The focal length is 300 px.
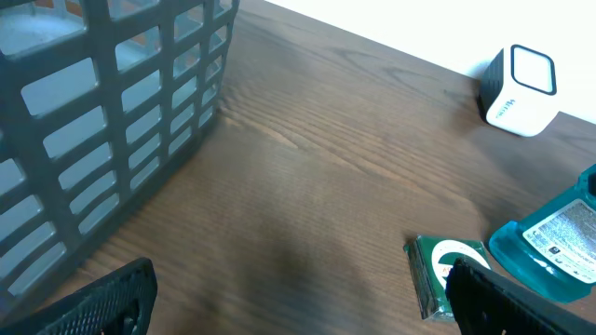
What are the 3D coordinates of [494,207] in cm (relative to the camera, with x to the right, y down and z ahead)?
(22.0, 4.5, 34.0)

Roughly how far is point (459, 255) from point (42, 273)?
281mm

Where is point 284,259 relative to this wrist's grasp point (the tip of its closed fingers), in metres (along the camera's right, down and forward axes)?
(-0.012, 0.038, 0.142)

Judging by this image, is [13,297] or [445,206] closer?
[13,297]

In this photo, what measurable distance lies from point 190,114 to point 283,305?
156 mm

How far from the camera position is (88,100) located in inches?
4.60

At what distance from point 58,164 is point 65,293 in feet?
0.372

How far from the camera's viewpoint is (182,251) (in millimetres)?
222

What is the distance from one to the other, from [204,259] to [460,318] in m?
0.182

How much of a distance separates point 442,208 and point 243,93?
259 mm

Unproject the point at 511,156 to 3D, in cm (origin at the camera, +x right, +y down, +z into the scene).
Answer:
(29.5, -1.6, 41.9)

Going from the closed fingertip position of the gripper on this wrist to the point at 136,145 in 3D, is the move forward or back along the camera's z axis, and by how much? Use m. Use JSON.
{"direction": "forward", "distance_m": 0.071}

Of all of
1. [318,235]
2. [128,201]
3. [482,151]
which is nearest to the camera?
[128,201]

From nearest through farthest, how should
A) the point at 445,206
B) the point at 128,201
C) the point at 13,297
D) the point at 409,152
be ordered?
the point at 13,297, the point at 128,201, the point at 445,206, the point at 409,152

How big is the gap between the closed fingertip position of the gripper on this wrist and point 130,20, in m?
0.113

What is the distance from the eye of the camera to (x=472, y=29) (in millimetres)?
515

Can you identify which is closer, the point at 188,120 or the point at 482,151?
the point at 188,120

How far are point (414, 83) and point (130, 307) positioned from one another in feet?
1.649

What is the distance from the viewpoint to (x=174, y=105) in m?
0.196

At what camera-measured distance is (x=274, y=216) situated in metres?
0.261

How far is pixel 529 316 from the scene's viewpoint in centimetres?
6.2

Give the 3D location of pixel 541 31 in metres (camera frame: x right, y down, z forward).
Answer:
(0.397, -0.226, 0.493)

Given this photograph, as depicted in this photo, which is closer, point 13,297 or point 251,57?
point 13,297

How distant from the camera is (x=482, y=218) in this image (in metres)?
0.324

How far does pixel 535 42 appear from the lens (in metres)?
0.505

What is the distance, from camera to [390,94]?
0.447 meters

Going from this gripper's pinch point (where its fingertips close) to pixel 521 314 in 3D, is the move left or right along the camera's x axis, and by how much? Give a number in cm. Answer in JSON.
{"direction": "right", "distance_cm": 4.8}
